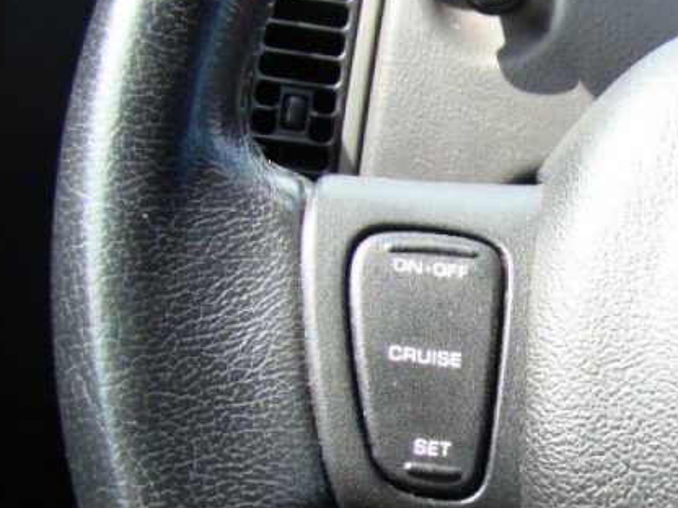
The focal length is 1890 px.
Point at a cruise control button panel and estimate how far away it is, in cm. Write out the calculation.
Location: (427, 355)
Edges: (421, 235), (431, 495)
Size in pixels = √((431 - 421)² + (495 - 235)²) = 260 px
True size ≈ 6.9 cm
Depth = focal length × true size / size in pixels = 1890 × 6.9 / 260 = 50.2 cm
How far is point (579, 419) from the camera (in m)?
0.495
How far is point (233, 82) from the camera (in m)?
0.498
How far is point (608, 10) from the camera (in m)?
0.676
